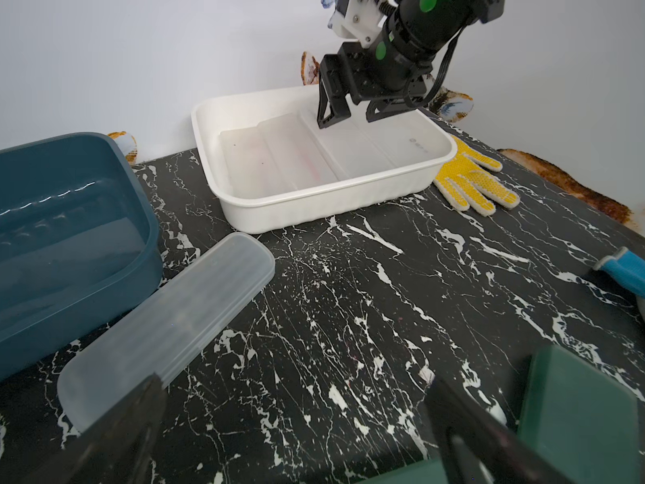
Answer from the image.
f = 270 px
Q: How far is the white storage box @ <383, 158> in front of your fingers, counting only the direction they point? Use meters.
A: The axial distance from the jaws to the white storage box @ <383, 158> is 0.341 m.
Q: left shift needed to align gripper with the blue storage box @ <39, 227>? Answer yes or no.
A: Yes
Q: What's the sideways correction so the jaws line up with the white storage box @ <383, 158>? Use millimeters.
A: The side offset from the fingertips to the white storage box @ <383, 158> works out to 125 mm right.
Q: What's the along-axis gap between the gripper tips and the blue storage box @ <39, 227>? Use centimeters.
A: Only counting the approach direction, the blue storage box @ <39, 227> is forward of the fingertip plane by 24.3 cm.
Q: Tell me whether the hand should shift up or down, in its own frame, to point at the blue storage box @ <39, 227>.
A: For pointing at the blue storage box @ <39, 227>, the required vertical shift in the gripper's frame is down.
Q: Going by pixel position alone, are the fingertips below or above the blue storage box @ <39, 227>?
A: The fingertips appear below the blue storage box @ <39, 227> in the image.
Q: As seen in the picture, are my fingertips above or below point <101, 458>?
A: In the picture, the fingertips are above point <101, 458>.
